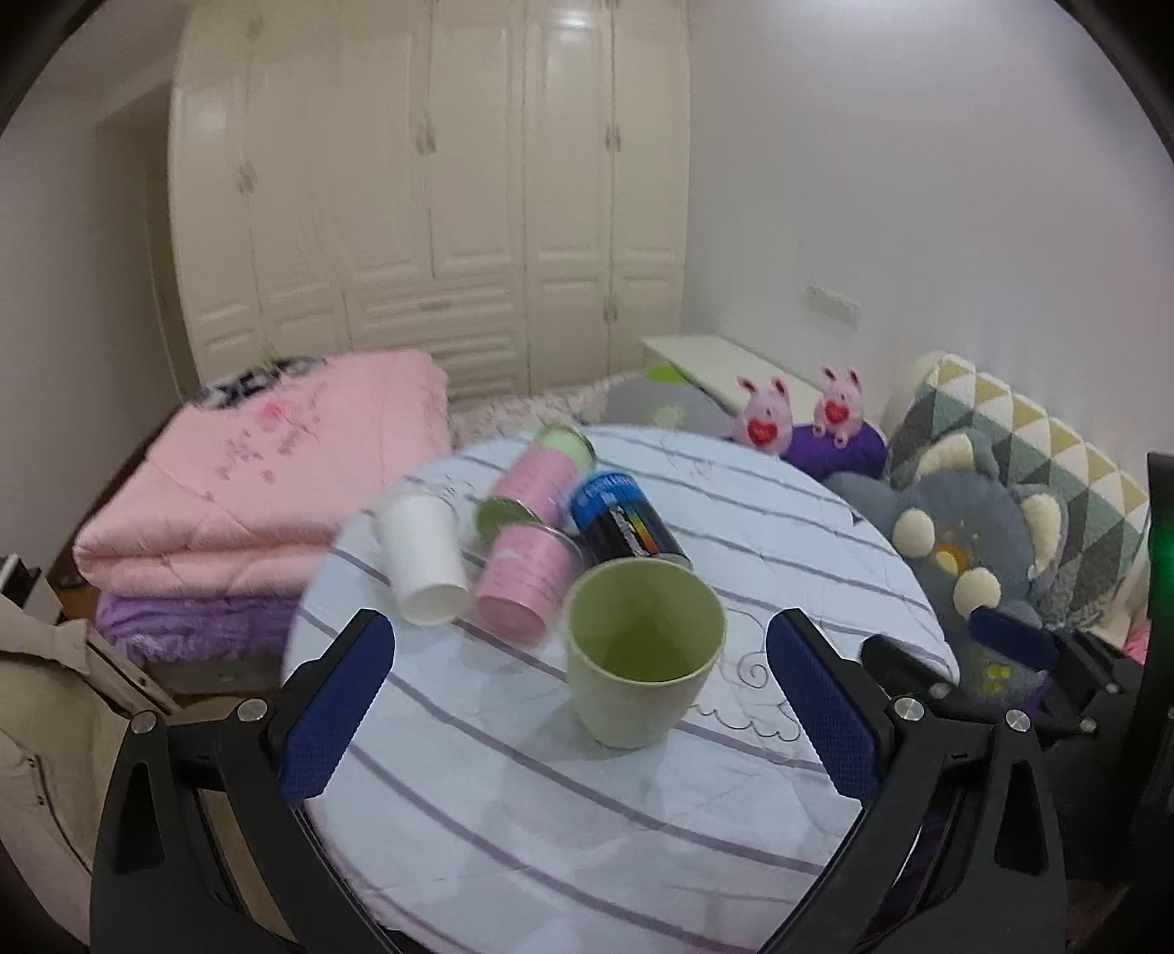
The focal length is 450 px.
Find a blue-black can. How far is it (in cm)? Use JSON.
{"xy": [624, 524], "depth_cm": 32.7}
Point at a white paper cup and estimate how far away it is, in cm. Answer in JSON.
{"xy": [423, 555], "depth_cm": 30.4}
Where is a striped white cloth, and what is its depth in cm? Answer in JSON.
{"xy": [513, 807], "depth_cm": 20.2}
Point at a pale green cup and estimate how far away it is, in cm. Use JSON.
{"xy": [642, 653], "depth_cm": 24.9}
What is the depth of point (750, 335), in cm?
164.1
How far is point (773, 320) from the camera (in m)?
1.492
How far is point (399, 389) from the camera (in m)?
1.164
